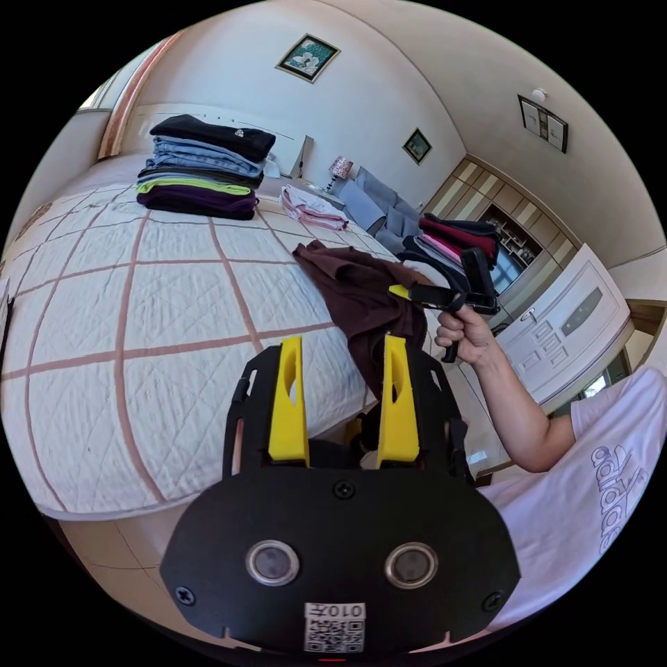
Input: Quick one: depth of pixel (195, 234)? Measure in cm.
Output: 39.6 centimeters
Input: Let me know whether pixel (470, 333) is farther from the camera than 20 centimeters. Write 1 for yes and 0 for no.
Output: 1
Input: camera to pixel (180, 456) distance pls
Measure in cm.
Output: 16.7 centimeters
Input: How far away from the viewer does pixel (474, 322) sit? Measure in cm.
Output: 26.3 centimeters
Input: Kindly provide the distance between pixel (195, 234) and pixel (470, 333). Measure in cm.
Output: 66.8 centimeters
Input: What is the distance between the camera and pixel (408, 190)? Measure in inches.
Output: 120.7 inches
